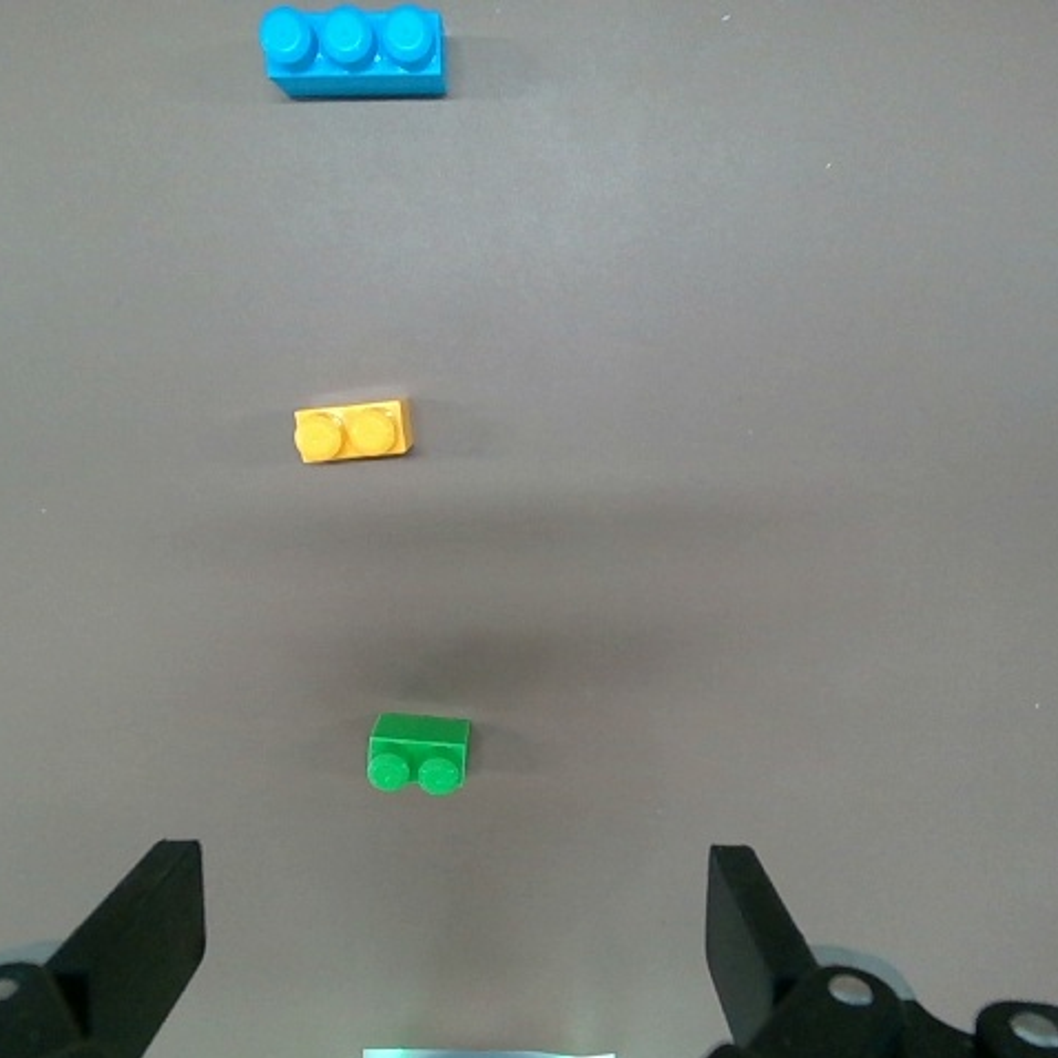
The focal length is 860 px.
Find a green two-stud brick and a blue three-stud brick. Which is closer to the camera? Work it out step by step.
Green two-stud brick: at (421, 751), depth: about 55.3 cm
Blue three-stud brick: at (355, 45), depth: about 43.6 cm
Compare the depths: 43.6 < 55.3
Closer to the camera: blue three-stud brick
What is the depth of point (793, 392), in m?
0.533
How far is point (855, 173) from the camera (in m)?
0.500
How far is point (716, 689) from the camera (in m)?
0.585
